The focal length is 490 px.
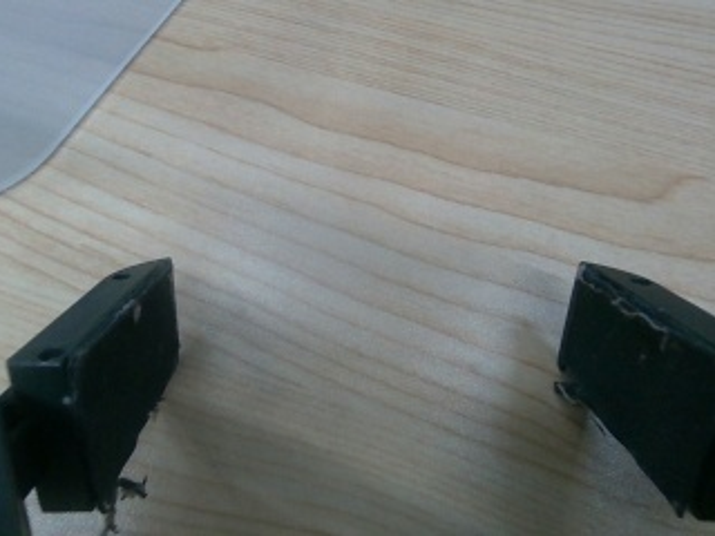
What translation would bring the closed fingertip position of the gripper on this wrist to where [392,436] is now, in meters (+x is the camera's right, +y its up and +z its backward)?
(0.009, -0.038, -0.017)

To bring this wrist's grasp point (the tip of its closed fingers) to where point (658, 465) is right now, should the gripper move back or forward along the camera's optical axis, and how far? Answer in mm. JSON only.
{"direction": "back", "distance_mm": 32}

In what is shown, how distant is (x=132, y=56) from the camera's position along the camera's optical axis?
0.17 m

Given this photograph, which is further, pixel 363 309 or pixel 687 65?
pixel 687 65

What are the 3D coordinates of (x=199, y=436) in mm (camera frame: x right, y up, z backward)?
(-42, -45, -127)

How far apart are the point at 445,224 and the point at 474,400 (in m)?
0.05

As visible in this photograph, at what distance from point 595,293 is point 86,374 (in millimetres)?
87

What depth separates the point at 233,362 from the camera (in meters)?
0.14

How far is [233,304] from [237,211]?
3.1 cm

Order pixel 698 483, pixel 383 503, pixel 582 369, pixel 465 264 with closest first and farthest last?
pixel 698 483, pixel 582 369, pixel 383 503, pixel 465 264

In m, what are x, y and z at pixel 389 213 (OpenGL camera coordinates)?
(0.010, 0.017, -0.153)

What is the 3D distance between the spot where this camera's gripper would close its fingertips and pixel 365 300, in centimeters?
3.0

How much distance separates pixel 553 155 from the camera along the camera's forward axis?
0.16 meters

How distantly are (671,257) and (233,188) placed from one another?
13.5 centimetres

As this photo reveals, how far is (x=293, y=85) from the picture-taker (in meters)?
0.17

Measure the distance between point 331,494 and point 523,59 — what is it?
0.16 meters

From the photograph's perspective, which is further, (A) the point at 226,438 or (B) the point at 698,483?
(A) the point at 226,438

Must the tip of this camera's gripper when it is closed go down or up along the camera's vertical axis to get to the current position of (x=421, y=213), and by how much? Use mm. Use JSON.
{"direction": "up", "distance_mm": 23}

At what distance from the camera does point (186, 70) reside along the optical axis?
0.17 metres

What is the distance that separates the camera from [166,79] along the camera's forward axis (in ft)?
0.56

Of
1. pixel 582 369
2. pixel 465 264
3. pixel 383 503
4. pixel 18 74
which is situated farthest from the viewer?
pixel 18 74

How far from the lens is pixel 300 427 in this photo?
5.08 inches

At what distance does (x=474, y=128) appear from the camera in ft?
0.54

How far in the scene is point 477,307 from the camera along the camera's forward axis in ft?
0.47

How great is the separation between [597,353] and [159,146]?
0.467 feet

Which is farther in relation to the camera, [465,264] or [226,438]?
[465,264]

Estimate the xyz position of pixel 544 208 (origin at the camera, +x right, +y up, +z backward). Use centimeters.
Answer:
(5.8, 1.8, -15.5)
